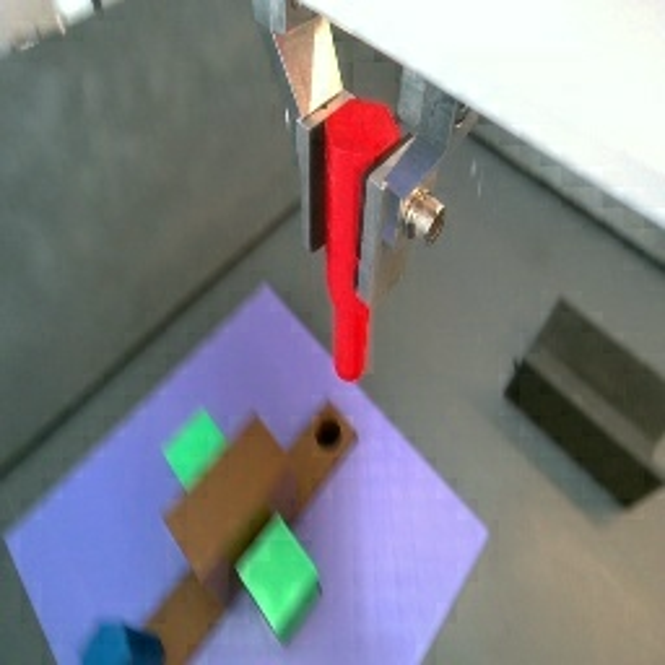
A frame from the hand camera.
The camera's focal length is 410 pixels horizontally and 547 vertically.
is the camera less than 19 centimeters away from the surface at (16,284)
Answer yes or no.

no

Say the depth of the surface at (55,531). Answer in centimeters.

Depth: 26.7 centimeters.

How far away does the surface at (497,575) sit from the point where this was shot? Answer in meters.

Close to 0.312 meters.

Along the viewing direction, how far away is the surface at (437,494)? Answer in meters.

I'd say 0.284 meters.

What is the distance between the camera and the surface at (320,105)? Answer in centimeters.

13.6 centimeters from the camera.

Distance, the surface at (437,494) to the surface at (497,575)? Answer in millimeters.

The distance is about 83 millimeters.

